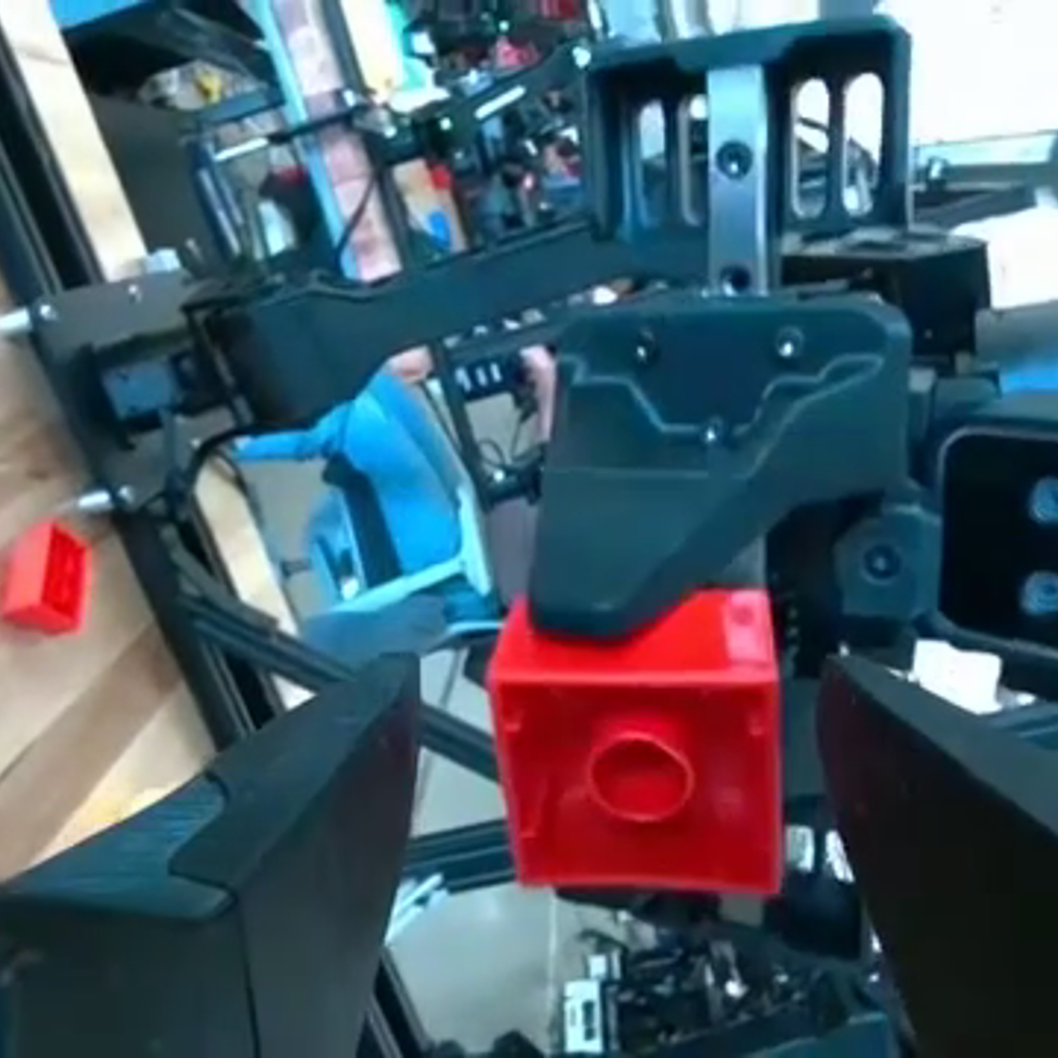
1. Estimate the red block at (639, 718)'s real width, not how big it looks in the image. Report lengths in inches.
1.5 in
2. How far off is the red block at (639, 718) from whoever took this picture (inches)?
5.1 in
